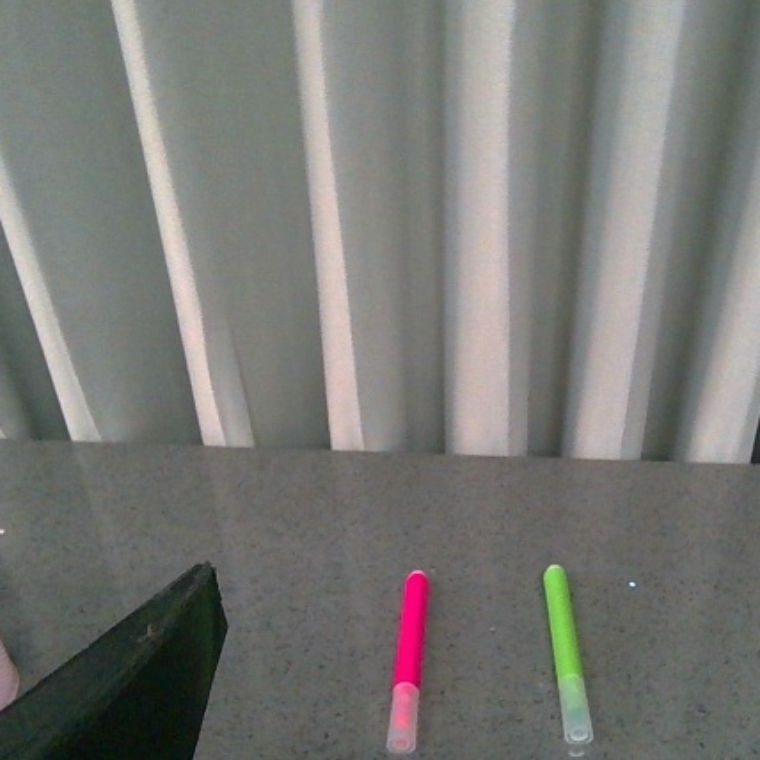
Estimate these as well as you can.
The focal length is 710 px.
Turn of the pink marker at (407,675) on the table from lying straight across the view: 83 degrees
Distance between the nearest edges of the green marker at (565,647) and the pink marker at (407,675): 0.079 meters
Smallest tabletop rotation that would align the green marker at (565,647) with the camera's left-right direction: 84 degrees
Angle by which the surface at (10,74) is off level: 85 degrees
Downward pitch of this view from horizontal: 24 degrees
